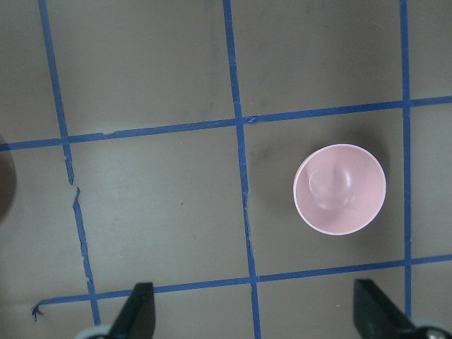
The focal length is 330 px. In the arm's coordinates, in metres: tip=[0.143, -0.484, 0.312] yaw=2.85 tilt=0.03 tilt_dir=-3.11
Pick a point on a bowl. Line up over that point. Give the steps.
Bowl: at (340, 183)
Where the gripper would land: (231, 190)
Gap right in the image ≈ 0.156 m
Gap up in the image ≈ 0.007 m
Image right, in the arm's axes = (cos(yaw), sin(yaw)) = (cos(2.85), sin(2.85)) = (-0.958, 0.287)
Image up, in the arm's axes = (-sin(yaw), cos(yaw)) = (-0.287, -0.958)
Move = gap right × image right + gap up × image up = 0.156 × (-0.958, 0.287) + 0.007 × (-0.287, -0.958) = (-0.151, 0.038) m
New position = tip + move = (0.143, -0.484) + (-0.151, 0.038) = (-0.008, -0.446) m
Length of the move = √((-0.151)² + 0.038²) = 0.156 m
Lined up to begin with (within 0.02 m)? 0.156 ≥ 0.02, so no
